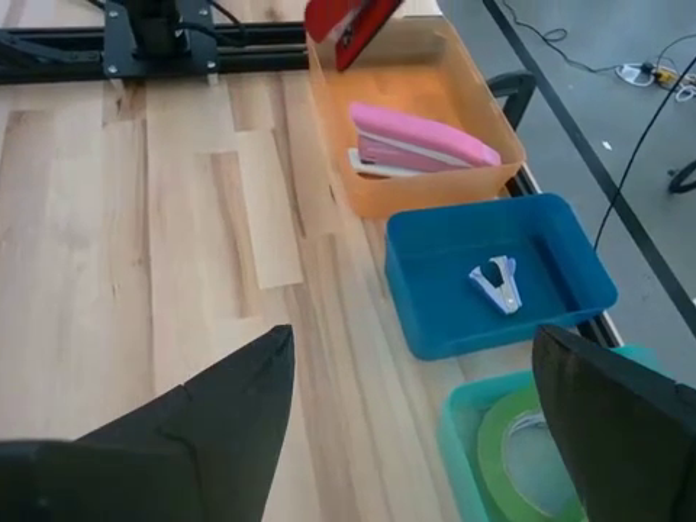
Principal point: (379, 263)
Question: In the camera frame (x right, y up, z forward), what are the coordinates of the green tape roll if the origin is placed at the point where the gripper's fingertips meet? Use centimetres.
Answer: (10.4, -10.3, 27.3)

